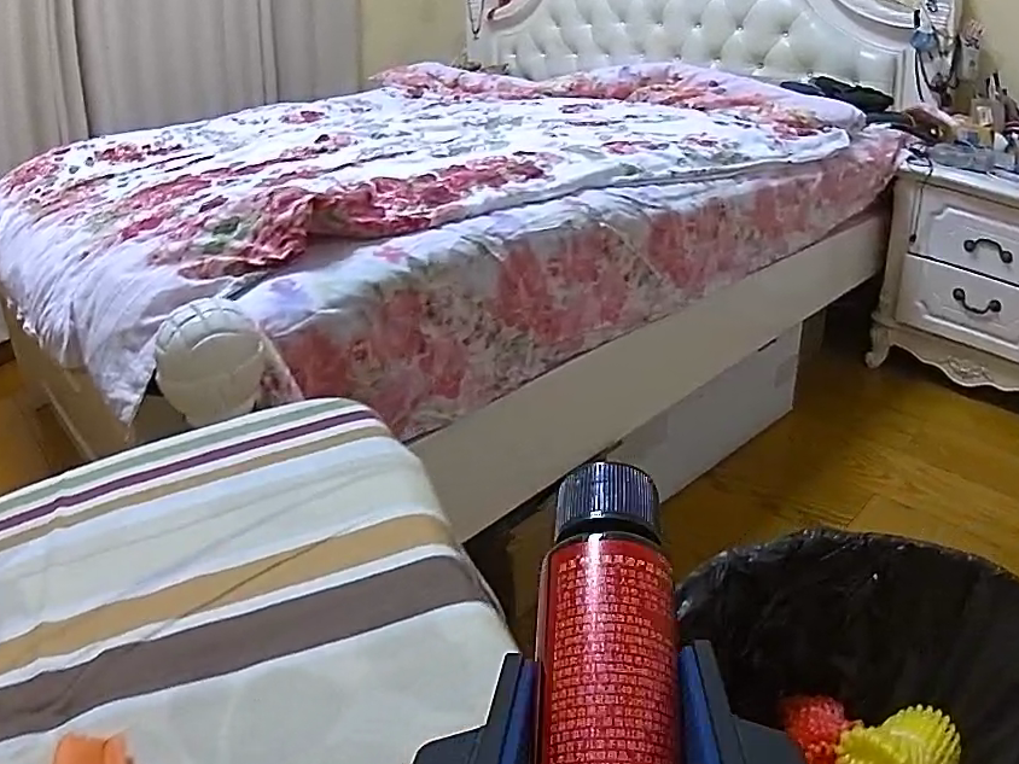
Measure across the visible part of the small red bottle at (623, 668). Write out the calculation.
Actual size ≈ 2.1 cm
Endpoints: (539, 668), (676, 668)
Apparent size = 676 - 539 = 137 px
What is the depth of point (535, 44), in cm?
237.3
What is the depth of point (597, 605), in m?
0.11
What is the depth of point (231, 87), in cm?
232.2
